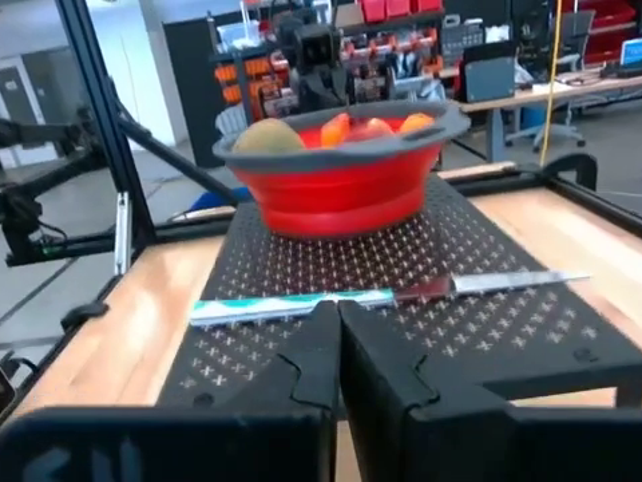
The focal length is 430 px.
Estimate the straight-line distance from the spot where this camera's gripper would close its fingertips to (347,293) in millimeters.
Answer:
148

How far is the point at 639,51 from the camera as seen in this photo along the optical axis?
7.924ft

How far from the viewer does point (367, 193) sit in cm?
30.5

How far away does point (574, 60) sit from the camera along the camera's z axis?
11.627 ft

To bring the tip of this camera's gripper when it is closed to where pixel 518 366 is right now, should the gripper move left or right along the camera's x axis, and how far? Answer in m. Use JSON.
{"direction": "right", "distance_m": 0.082}

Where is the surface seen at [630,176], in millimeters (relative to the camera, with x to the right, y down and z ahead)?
(2196, -461, 3218)

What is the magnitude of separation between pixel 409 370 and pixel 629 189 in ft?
11.744

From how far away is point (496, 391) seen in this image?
0.186m

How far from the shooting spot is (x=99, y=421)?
0.034 m

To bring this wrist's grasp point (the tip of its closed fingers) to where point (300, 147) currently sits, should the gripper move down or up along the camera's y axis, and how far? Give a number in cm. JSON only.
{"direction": "up", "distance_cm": 8.7}

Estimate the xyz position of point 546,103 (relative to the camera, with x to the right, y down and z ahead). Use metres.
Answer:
(1.123, -0.686, 2.243)

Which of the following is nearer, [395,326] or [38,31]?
[395,326]

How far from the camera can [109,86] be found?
0.694 metres

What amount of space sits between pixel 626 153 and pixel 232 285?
14.009ft

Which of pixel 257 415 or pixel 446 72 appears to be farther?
pixel 446 72

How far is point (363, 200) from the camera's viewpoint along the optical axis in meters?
0.311

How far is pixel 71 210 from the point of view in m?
4.163

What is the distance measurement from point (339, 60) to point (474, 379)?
514 millimetres

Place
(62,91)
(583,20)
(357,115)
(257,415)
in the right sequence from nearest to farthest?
(257,415) < (357,115) < (583,20) < (62,91)

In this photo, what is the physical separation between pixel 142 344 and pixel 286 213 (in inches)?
11.19

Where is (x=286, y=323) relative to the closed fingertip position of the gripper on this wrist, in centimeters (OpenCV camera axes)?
(-2.3, 2.8, 14.0)

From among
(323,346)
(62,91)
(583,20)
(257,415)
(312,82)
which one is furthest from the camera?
(62,91)

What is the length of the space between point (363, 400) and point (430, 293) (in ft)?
0.588

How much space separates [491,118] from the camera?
8.267ft

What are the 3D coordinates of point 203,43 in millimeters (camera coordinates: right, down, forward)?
(-1202, -2017, 4369)

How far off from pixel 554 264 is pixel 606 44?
213.93 inches
